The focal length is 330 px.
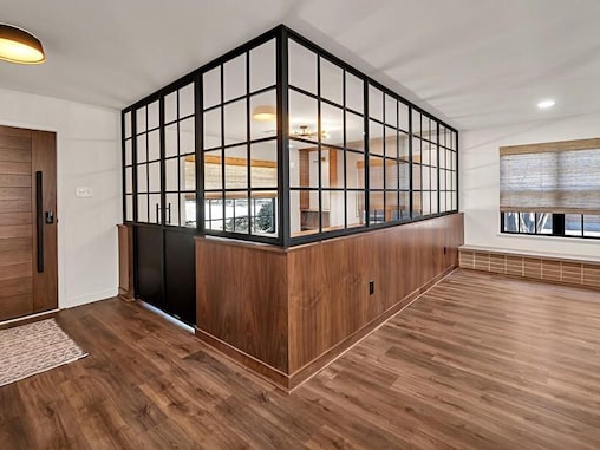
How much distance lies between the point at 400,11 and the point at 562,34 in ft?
4.19

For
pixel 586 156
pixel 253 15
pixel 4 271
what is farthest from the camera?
pixel 586 156

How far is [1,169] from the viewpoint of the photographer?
3174 millimetres

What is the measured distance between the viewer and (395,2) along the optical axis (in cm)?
192

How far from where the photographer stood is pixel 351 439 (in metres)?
1.72

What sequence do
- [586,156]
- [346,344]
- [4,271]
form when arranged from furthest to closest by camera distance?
[586,156], [4,271], [346,344]

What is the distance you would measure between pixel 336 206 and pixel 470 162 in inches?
104

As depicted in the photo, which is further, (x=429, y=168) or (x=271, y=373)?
(x=429, y=168)

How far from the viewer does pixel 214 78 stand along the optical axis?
289cm

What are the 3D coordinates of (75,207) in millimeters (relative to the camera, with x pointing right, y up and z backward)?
(-2640, 208, -3666)

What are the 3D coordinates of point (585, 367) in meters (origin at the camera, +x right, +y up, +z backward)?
(2.04, -1.03, -2.46)

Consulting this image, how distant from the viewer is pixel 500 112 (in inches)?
178

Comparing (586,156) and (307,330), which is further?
(586,156)

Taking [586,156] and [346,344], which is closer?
[346,344]

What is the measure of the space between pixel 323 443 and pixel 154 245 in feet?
8.98

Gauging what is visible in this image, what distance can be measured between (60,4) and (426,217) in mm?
4197

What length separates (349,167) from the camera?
7.17m

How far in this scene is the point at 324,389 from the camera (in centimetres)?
217

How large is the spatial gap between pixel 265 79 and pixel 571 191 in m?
4.71

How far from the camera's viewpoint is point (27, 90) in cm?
318

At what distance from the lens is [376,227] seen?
3.22 meters

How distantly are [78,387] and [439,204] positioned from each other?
4887 mm

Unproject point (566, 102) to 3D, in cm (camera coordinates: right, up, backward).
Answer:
(317, 147, -408)
